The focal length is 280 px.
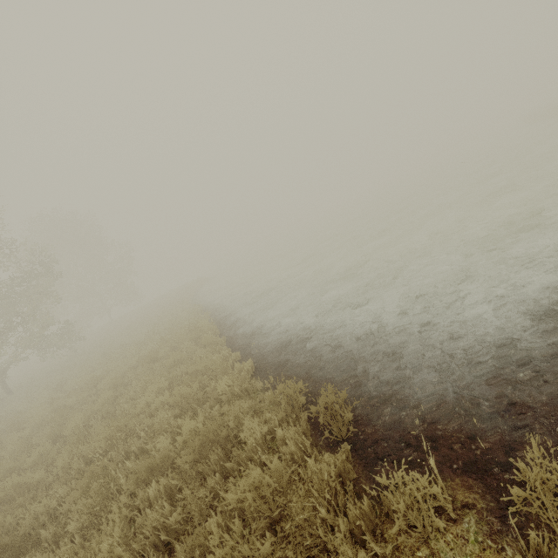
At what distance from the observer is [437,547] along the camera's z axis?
2256 mm

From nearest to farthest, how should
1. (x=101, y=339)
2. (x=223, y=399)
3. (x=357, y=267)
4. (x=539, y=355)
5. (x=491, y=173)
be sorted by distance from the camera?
(x=539, y=355) → (x=223, y=399) → (x=357, y=267) → (x=491, y=173) → (x=101, y=339)

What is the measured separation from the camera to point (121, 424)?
573 cm

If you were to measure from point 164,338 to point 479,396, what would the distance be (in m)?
11.0

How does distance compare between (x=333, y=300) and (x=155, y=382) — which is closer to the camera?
(x=155, y=382)

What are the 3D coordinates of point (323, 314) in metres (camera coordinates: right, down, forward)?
(1.31, 1.03, 8.15)

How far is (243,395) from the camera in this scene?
5.42m

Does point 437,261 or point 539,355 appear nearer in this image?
point 539,355

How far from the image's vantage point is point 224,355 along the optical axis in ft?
26.2

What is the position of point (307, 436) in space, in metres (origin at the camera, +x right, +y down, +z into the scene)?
(0.39, 2.15, 3.82)

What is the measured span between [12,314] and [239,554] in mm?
23073

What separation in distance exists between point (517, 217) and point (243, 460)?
10.4 m

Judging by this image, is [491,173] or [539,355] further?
[491,173]

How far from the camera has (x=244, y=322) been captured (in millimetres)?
10969

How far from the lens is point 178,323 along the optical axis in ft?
48.3

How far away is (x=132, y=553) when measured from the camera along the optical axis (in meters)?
3.28

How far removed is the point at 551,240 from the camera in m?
6.37

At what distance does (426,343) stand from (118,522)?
16.4ft

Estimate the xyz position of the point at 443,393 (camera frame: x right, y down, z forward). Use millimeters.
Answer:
(2158, 1506, 3664)

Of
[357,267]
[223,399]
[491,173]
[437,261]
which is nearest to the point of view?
[223,399]

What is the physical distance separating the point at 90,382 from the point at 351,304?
398 inches

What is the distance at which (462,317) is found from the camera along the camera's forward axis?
199 inches
